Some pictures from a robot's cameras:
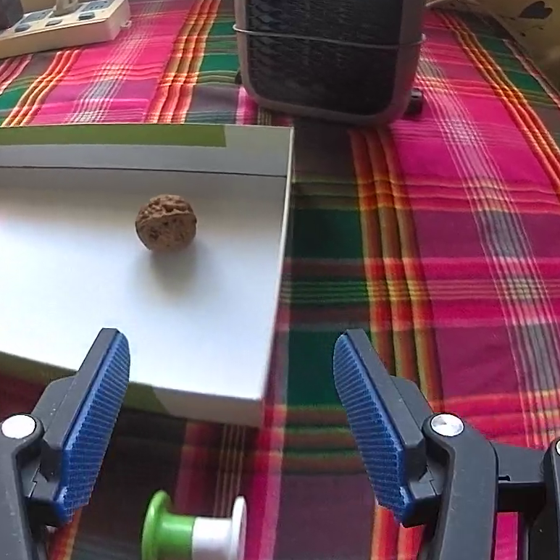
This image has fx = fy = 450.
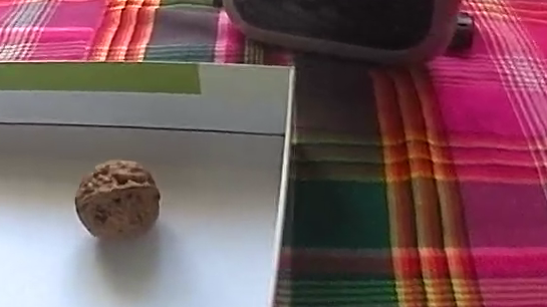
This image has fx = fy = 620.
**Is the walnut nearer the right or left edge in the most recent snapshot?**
left

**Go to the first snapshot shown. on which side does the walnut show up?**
left

